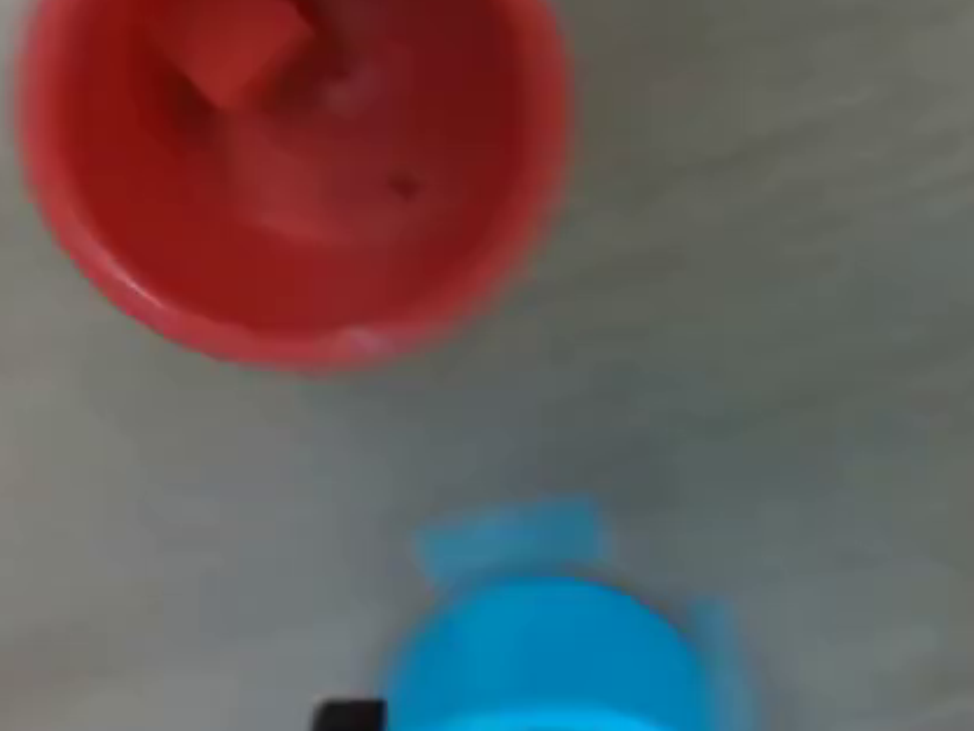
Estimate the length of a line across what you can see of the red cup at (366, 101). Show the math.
True size ~ 9.4 cm
Edge pixels: (19, 101), (566, 101)
Apparent size = 566 - 19 = 547 px
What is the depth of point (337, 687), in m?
0.359
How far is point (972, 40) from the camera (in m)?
0.317
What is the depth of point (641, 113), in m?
0.321
